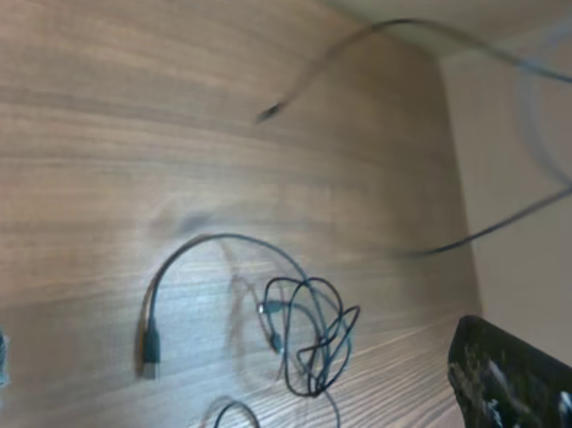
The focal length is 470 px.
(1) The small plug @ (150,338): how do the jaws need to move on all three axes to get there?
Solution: left 7.1 centimetres / down 23.7 centimetres / forward 22.7 centimetres
